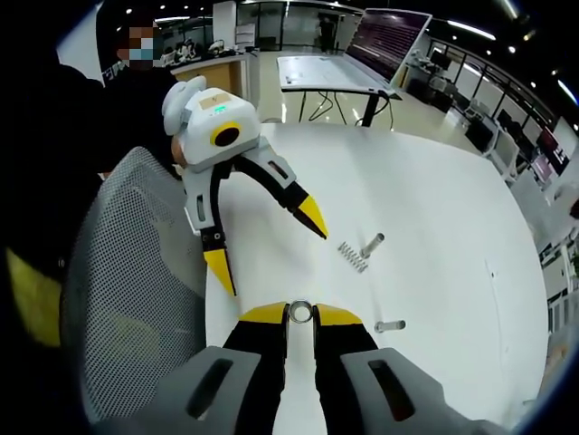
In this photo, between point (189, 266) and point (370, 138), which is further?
point (370, 138)

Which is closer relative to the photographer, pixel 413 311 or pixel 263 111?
pixel 413 311

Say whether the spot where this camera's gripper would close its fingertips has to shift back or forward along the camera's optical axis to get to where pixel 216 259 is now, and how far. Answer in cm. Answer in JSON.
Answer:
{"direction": "forward", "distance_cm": 3.7}

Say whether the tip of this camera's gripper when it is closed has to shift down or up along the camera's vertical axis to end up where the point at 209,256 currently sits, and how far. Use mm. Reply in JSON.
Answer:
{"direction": "up", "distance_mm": 29}

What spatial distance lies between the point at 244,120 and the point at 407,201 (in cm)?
34.3

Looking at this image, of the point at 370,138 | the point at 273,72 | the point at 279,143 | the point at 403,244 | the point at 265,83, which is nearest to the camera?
the point at 403,244

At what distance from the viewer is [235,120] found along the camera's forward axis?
0.13 meters

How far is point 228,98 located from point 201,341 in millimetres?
305

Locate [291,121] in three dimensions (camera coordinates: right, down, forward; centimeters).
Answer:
(-5.9, -110.0, 192.7)

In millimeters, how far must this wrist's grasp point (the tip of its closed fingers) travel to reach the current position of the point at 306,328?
119

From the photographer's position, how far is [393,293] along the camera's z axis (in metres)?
0.24

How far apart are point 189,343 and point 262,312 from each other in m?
0.21

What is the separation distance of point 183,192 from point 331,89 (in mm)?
350

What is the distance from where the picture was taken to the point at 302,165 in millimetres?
375

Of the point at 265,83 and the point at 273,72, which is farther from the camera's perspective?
the point at 273,72

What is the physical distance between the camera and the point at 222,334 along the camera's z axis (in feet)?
0.67

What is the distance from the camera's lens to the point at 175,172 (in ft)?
0.77

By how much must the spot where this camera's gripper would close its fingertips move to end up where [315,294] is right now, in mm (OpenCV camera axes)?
(20, 37, 117)

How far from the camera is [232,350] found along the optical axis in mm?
57

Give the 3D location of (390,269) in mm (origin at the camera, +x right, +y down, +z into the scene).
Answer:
(145, 75, 266)

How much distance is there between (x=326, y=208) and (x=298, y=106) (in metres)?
2.37

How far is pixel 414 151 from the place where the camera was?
45.2 centimetres

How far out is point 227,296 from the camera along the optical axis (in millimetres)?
232

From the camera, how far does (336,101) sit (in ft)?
7.72

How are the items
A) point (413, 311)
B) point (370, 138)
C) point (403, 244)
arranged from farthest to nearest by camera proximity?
point (370, 138)
point (403, 244)
point (413, 311)

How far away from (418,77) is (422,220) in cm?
499.9

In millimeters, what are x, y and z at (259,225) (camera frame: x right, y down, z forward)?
(-59, 6, 294)
